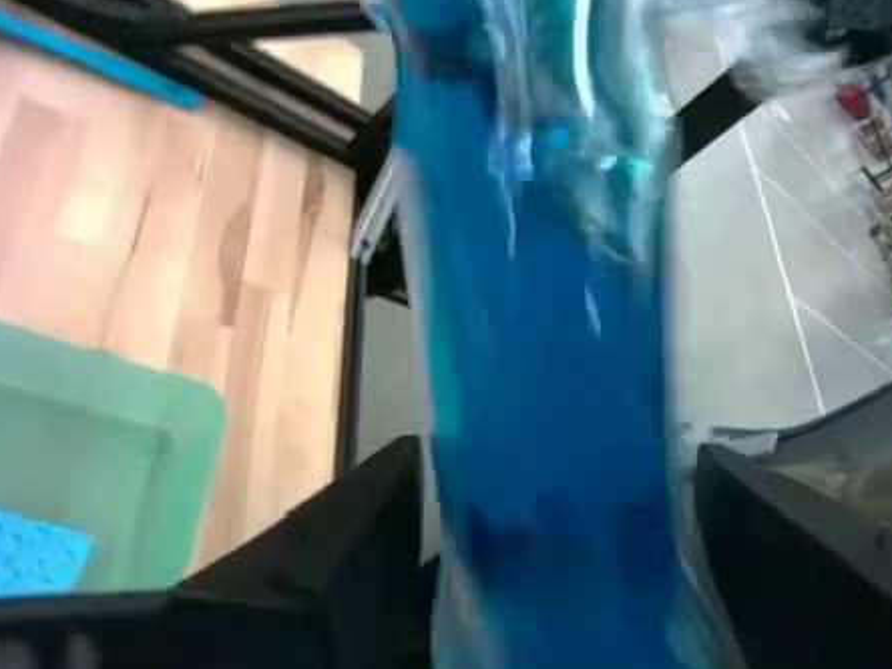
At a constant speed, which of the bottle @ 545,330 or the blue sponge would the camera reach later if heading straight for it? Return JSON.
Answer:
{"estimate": "the blue sponge"}
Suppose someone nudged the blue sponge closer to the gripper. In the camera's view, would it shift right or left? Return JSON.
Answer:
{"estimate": "right"}
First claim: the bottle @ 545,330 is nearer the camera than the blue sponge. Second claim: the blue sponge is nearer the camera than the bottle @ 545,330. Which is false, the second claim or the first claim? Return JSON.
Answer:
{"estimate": "the second claim"}
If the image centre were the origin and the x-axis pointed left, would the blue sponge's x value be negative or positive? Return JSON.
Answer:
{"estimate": "positive"}
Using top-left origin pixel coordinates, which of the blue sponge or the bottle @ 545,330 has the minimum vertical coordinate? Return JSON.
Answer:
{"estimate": "the bottle"}
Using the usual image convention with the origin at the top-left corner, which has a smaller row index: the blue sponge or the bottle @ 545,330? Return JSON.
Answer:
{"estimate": "the bottle"}
